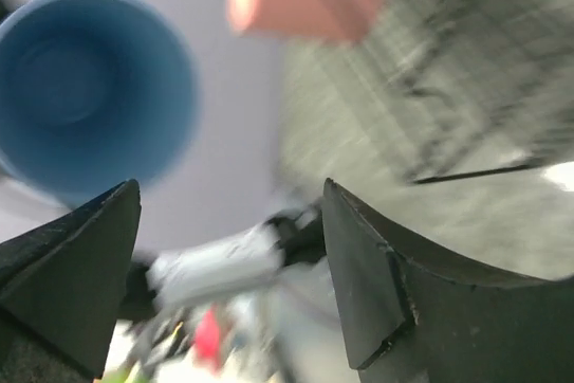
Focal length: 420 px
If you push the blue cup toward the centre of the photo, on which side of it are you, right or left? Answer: left
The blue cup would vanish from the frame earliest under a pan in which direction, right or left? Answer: right
